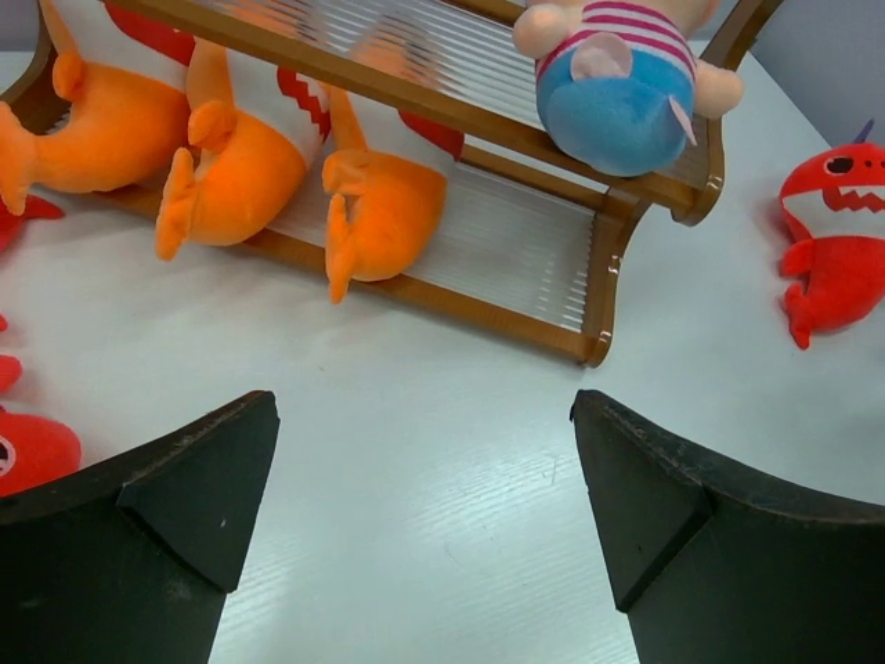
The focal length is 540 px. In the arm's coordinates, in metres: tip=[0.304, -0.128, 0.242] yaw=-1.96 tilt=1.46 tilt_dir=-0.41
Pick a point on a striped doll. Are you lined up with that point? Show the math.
Striped doll: pixel (622, 82)
Going straight down, the gripper lands at: (360, 557)
Gap right in the image ~ 0.097 m
Gap up in the image ~ 0.186 m
Image right, in the arm's axes = (cos(yaw), sin(yaw)) = (cos(-1.96), sin(-1.96)) = (-0.379, -0.925)
Image up, in the arm's axes = (-sin(yaw), cos(yaw)) = (0.925, -0.379)
Move = gap right * image right + gap up * image up = 0.097 * (-0.379, -0.925) + 0.186 * (0.925, -0.379) = (0.135, -0.160) m
New position = tip + move = (0.304, -0.128) + (0.135, -0.160) = (0.439, -0.288) m
Distance to move = sqrt(0.135**2 + (-0.160)**2) = 0.209 m
Lined up (within 0.02 m)? 0.209 >= 0.02, so no
